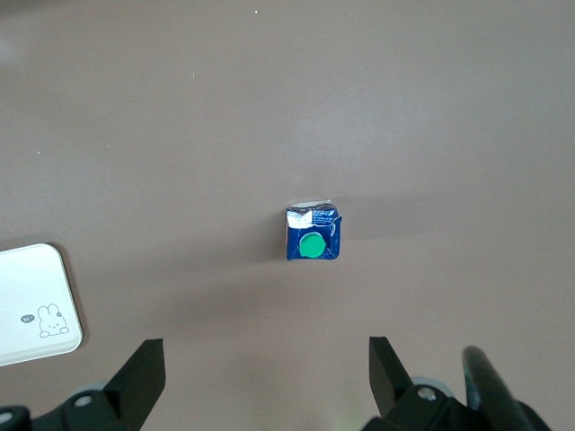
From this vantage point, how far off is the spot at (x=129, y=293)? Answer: Approximately 671 mm.
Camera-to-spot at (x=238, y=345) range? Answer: 678 mm from the camera.
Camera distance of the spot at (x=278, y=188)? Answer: Depth: 641 mm.
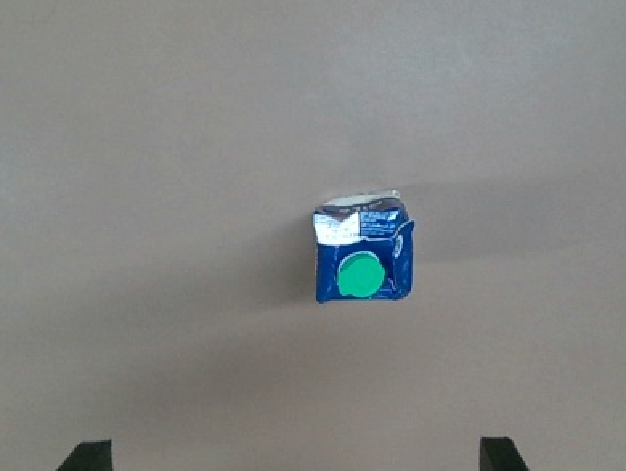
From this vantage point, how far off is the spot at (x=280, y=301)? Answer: Approximately 657 mm.
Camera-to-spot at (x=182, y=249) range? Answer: 656 mm from the camera.
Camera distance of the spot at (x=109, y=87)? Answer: Depth: 636 mm.
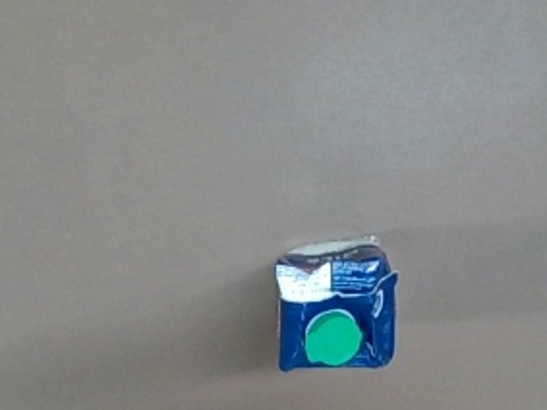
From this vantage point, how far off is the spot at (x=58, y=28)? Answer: Approximately 646 mm.
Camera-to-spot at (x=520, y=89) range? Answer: 623 mm from the camera.
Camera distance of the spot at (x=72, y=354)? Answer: Depth: 653 mm.
